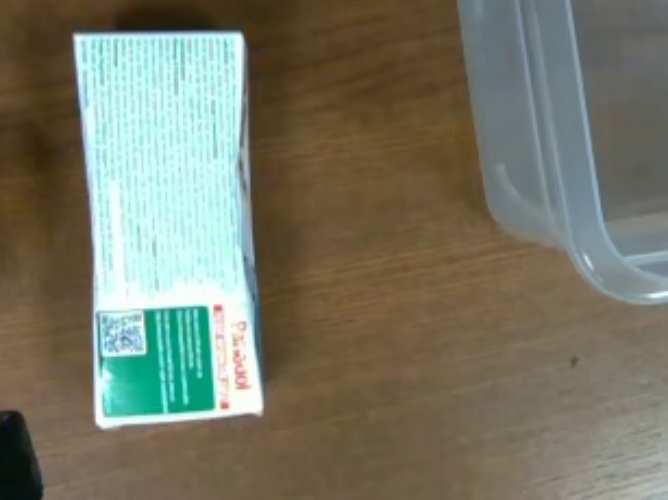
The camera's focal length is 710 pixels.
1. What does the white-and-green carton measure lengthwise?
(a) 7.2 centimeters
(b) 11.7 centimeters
b
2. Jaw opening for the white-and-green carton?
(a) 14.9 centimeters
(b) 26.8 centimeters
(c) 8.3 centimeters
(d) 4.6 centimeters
d
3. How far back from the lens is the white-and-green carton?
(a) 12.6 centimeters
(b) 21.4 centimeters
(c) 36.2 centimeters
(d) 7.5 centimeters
b
